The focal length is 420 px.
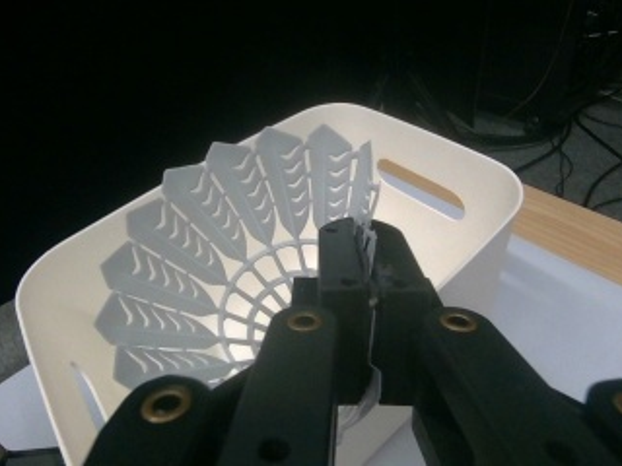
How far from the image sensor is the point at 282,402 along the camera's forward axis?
55 millimetres

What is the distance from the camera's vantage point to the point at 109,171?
3.746 ft

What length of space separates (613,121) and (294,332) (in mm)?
1846

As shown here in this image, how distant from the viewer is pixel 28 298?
23.8 cm

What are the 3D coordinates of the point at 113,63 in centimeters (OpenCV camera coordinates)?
(-47.5, -41.0, 101.5)

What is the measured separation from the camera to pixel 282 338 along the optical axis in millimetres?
68

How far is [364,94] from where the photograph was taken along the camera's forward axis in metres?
1.517

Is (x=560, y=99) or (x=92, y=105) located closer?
(x=92, y=105)

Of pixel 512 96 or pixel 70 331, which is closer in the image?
pixel 70 331

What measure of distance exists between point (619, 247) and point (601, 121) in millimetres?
1418

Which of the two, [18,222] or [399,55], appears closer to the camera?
[18,222]

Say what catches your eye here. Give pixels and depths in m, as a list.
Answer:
- bin (475, 208): 0.277 m

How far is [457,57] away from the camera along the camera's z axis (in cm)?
133.2

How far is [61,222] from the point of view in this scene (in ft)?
3.731

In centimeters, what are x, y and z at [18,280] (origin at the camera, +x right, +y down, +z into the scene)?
(-79.5, 13.0, 114.6)

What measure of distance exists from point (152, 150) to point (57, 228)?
32.8 centimetres

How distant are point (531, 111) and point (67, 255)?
148.1cm

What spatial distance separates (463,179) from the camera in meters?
0.274
